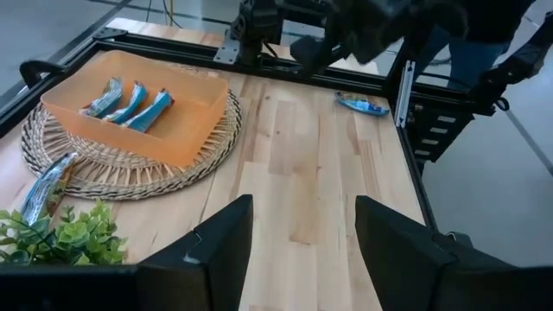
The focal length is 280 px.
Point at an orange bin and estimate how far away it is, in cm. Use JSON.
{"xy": [202, 91], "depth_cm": 56.8}
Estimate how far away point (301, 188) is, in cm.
48.2
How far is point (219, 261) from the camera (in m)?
0.06
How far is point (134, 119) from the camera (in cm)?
48.2
